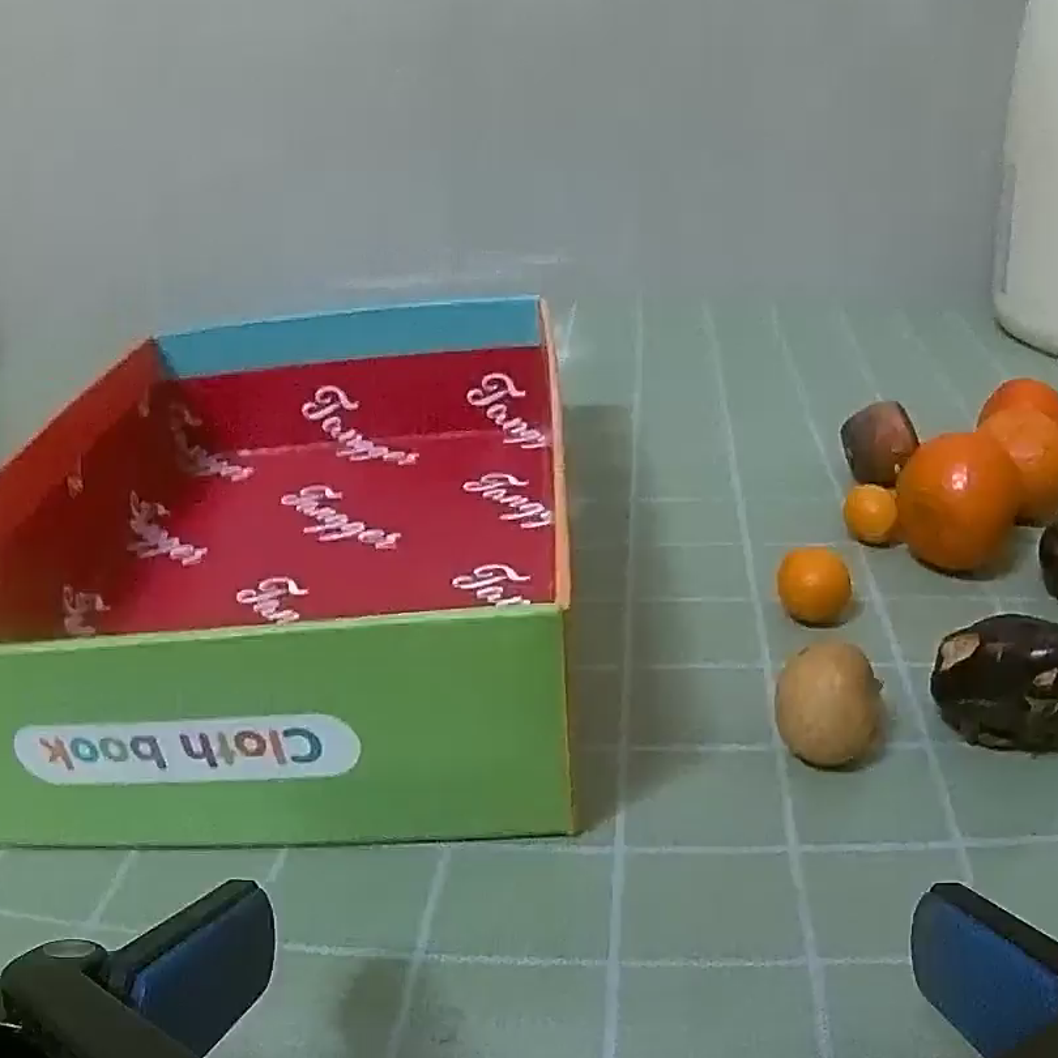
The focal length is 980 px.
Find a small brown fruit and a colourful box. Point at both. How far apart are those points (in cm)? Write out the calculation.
Small brown fruit: at (832, 711), depth ≈ 21.2 cm
Colourful box: at (267, 587), depth ≈ 30.0 cm
Offset in the image plane ≈ 16.1 cm
Depth offset = 30.0 − 21.2 = 8.8 cm
Straight-line distance = √(offset in the image plane² + depth offset²) = √(16.1² + 8.8²) = 18.3 cm
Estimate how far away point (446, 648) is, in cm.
17.7
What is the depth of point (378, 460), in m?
0.376
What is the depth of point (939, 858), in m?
0.198
